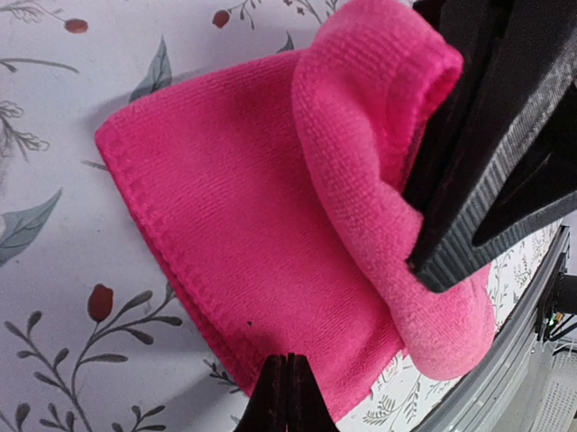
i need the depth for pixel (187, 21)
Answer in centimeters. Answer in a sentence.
Looking through the camera, pixel (187, 21) is about 8.6 cm away.
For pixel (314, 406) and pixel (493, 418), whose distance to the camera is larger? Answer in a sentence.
Given pixel (314, 406) and pixel (493, 418), the farther one from the lens is pixel (493, 418).
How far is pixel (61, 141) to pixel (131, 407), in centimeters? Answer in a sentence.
The real-world distance between pixel (61, 141) and pixel (131, 407) is approximately 8.4 cm.
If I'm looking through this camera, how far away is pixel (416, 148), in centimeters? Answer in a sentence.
Measured from the camera, pixel (416, 148) is 6.8 cm away.
